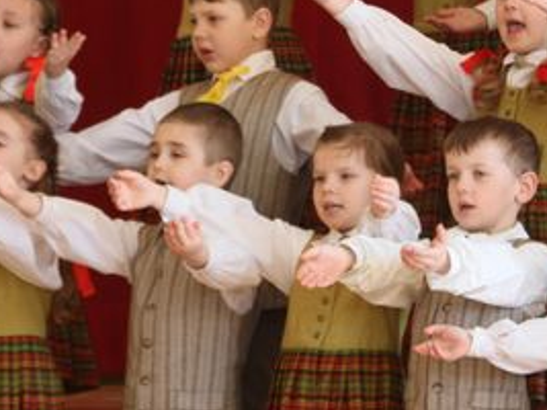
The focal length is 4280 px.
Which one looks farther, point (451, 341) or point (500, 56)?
point (500, 56)

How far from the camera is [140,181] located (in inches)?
287

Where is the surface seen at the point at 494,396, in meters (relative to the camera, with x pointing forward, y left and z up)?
(7.31, -0.38, -0.33)

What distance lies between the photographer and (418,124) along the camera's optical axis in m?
8.94

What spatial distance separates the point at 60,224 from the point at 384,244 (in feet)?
2.47

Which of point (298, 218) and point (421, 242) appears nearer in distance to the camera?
point (421, 242)

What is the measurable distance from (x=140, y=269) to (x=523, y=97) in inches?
31.1

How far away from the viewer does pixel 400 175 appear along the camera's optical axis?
301 inches

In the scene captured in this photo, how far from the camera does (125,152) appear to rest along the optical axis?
8.85 metres

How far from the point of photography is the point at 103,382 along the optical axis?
10626mm

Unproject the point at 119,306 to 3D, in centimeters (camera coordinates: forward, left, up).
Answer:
(1114, 40, -26)

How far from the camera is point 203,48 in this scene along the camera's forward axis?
8454 millimetres

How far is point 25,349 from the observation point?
807cm

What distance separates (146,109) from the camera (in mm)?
8858

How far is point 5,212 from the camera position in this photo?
26.0 feet

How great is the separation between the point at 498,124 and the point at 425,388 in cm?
48

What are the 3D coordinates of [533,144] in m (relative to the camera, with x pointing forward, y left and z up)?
(7.45, -0.45, 0.11)

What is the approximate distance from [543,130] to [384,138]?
461 millimetres

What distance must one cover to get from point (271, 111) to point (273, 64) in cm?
19

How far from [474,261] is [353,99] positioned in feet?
12.4

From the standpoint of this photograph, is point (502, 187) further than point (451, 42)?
No
